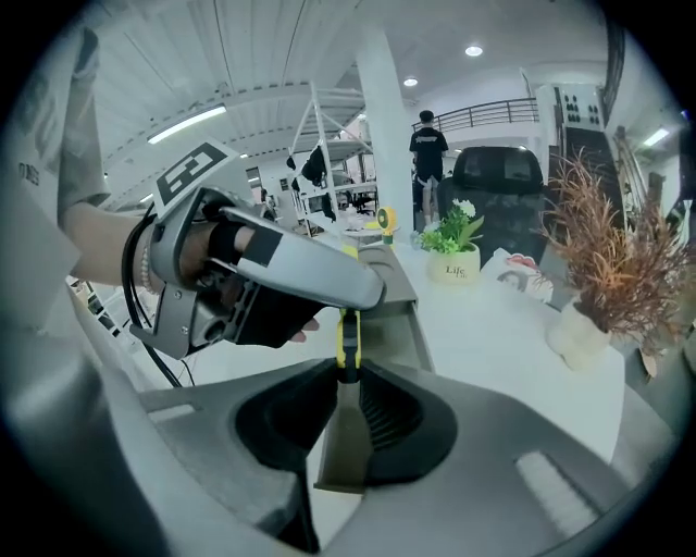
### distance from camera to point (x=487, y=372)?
The camera is 16.3 cm from point (x=487, y=372).

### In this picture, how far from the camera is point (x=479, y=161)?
45.4 cm from the camera.

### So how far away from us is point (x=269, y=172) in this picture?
444.1 cm, roughly.

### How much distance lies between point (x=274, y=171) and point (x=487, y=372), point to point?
I get 614.3 cm.

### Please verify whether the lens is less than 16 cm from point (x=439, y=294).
no

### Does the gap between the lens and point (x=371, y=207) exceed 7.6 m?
no

